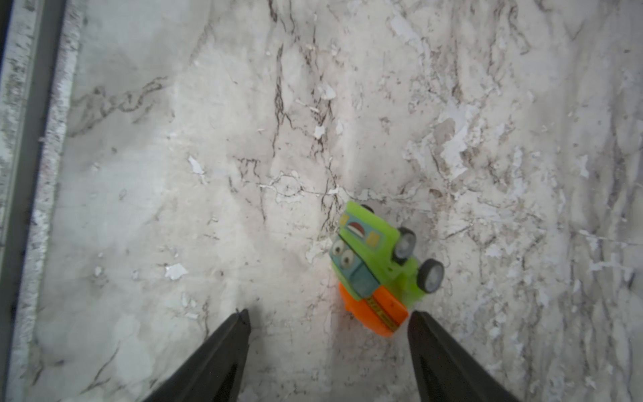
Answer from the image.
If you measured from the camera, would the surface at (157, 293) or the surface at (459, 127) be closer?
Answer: The surface at (157, 293).
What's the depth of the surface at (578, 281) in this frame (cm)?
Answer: 14.8 centimeters.
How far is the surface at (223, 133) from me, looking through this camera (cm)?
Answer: 10.0 centimeters.
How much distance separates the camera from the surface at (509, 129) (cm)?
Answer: 13.3 centimeters.
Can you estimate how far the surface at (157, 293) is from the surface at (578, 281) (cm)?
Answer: 24.5 centimeters.
